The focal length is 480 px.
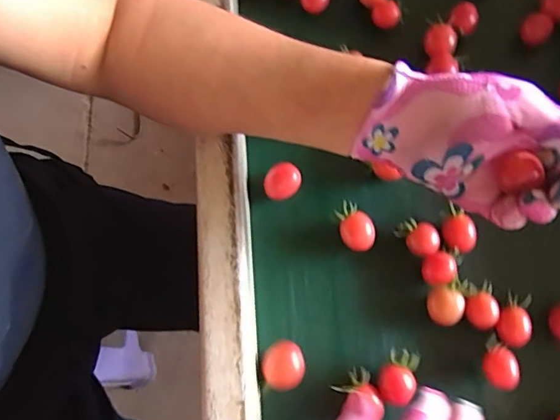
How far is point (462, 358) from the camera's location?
35.3 cm

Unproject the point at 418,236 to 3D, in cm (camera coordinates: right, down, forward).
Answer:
(10.7, 2.0, 36.7)

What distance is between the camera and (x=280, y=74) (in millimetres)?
304

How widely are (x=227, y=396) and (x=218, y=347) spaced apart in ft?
0.102

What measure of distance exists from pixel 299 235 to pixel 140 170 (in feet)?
2.274

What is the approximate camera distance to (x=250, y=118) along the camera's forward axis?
0.316 meters

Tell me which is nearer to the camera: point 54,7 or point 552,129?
point 552,129

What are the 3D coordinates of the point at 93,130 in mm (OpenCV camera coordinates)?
(-394, -168, 1017)

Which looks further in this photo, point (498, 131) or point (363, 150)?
point (363, 150)

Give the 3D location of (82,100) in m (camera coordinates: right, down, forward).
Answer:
(-0.420, -0.234, 1.024)

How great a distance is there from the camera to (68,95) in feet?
3.355

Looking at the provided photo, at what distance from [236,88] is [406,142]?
11.4cm

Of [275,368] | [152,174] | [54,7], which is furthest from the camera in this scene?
[152,174]

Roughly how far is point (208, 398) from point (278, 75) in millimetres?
211

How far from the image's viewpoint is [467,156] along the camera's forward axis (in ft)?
0.911

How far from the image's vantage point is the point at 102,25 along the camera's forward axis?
0.321m

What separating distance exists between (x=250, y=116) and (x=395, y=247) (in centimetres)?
16.0

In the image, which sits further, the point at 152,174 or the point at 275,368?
the point at 152,174

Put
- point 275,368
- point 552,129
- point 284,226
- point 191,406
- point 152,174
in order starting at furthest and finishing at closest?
point 152,174
point 191,406
point 284,226
point 275,368
point 552,129

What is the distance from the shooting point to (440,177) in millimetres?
288

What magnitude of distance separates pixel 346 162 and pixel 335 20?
143 mm

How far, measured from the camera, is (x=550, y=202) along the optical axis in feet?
0.876

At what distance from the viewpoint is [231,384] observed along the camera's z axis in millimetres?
306
